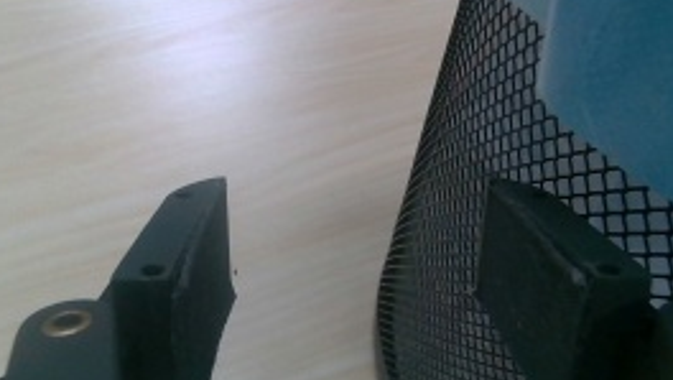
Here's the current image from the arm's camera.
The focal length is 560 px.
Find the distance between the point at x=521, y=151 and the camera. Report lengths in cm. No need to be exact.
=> roughly 12 centimeters
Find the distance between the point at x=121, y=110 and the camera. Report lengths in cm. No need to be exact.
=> roughly 29 centimeters
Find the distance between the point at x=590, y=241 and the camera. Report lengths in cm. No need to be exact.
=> roughly 8 centimeters
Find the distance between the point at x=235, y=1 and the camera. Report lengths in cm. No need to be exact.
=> roughly 38 centimeters
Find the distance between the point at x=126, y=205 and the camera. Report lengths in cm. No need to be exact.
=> roughly 25 centimeters
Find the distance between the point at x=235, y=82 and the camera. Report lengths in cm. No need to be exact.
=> roughly 32 centimeters
